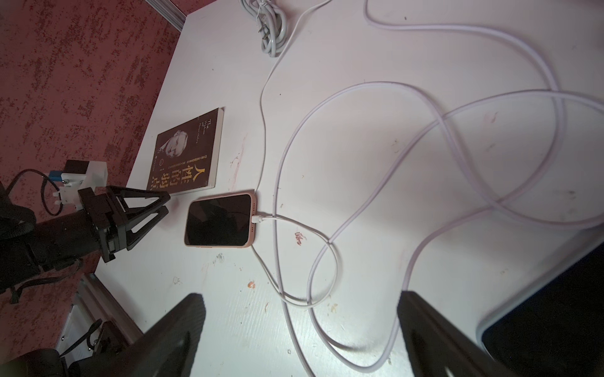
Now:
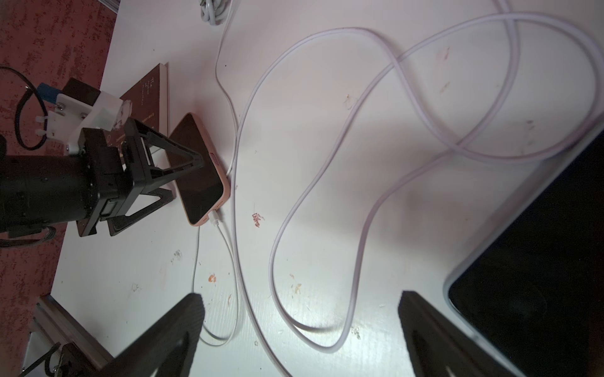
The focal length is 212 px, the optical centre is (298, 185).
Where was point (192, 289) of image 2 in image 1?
[231, 292]
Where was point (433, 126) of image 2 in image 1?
[476, 181]
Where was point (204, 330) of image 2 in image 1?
[239, 331]
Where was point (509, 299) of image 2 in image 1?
[542, 353]
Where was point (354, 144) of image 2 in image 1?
[398, 185]
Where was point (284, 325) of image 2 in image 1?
[318, 339]
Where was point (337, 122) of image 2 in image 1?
[384, 163]
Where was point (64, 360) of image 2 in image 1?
[104, 336]
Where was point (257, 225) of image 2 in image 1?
[298, 243]
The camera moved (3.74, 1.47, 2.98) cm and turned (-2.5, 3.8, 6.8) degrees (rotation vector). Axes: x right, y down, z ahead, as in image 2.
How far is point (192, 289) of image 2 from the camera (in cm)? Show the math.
Same point in image 1: (231, 292)
Lens distortion: small, but non-square pixels can throw off triangulation
Estimated depth ≈ 27.3 cm
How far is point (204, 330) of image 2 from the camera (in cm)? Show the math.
Same point in image 1: (239, 331)
Lens distortion: small, but non-square pixels can throw off triangulation
Estimated depth ≈ 25.4 cm
